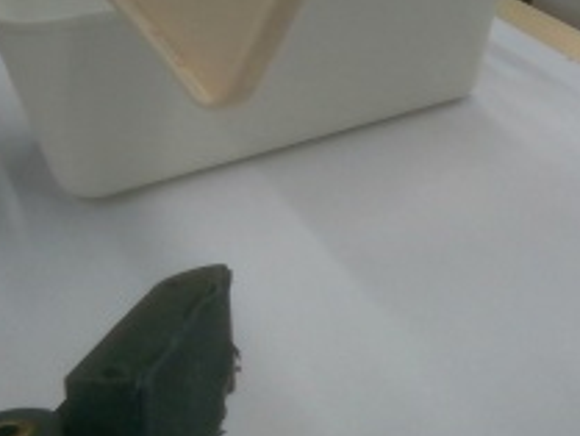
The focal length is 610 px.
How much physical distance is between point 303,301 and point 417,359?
0.055 m

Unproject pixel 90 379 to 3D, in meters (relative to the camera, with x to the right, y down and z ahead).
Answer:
(-0.022, 0.018, 0.069)

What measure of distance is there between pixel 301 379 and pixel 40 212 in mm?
157

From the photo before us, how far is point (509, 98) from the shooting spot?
0.388 meters

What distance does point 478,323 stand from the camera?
0.243m

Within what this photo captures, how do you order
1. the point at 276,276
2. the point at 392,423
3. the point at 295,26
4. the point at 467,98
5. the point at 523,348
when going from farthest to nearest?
1. the point at 467,98
2. the point at 295,26
3. the point at 276,276
4. the point at 523,348
5. the point at 392,423

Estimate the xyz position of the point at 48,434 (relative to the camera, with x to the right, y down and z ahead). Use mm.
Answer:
(-26, 23, 67)

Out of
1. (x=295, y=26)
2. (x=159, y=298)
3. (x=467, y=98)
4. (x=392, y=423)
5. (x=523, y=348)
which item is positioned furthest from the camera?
(x=467, y=98)

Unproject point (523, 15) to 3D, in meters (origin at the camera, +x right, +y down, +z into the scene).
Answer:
(0.230, -0.199, 0.582)

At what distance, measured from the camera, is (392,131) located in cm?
35.7

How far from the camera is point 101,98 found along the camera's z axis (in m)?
0.278

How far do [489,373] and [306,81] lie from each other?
0.176 metres

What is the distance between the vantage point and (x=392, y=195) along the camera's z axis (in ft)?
1.019

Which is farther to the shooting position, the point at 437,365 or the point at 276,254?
the point at 276,254

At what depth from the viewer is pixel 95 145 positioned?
0.951 feet

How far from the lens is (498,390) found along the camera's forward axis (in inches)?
8.56

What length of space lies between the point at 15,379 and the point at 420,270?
0.546 ft

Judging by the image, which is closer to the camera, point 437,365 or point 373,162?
point 437,365

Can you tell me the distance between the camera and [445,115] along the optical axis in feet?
1.218

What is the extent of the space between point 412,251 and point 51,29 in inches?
6.88

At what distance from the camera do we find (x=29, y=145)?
347 millimetres

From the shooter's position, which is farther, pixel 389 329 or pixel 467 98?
pixel 467 98

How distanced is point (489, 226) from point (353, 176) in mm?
77
